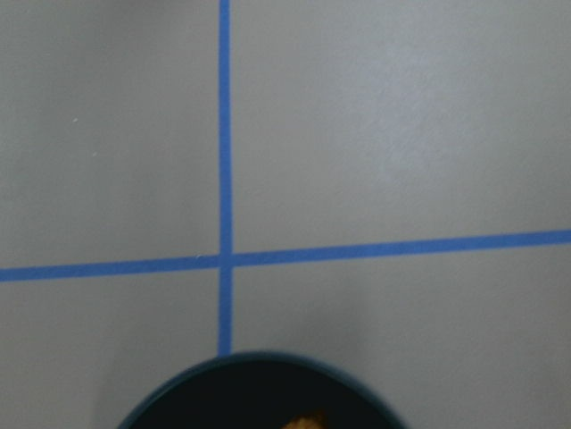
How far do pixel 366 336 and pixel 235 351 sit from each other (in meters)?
0.089

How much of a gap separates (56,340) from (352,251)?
0.719 feet

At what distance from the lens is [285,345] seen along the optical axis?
10.99 inches

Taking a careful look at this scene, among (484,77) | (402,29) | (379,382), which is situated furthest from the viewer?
(402,29)

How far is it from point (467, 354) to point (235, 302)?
0.522 feet

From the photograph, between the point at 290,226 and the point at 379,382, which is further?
the point at 290,226

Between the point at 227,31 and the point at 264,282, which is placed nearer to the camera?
the point at 264,282

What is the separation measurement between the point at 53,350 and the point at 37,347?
0.013 metres

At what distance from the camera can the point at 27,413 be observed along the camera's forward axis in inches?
10.82

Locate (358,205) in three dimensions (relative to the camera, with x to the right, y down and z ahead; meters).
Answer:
(0.054, -0.006, 0.308)

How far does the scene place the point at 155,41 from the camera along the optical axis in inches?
14.67

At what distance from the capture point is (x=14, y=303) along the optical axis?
0.300 m

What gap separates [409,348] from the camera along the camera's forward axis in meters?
0.274

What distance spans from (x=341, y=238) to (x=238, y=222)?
0.254 feet

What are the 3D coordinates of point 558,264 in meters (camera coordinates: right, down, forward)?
(0.190, 0.035, 0.285)

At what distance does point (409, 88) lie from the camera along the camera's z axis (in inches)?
13.38

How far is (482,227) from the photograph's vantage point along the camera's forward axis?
29.7 cm

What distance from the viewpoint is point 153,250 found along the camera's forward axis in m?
0.307

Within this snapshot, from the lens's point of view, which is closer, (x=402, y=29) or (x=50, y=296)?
(x=50, y=296)

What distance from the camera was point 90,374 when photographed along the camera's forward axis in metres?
0.281

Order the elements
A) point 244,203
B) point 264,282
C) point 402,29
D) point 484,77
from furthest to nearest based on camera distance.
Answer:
1. point 402,29
2. point 484,77
3. point 244,203
4. point 264,282

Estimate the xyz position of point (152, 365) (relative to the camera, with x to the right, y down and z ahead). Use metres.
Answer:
(-0.091, 0.103, 0.280)

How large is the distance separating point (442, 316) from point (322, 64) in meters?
0.223
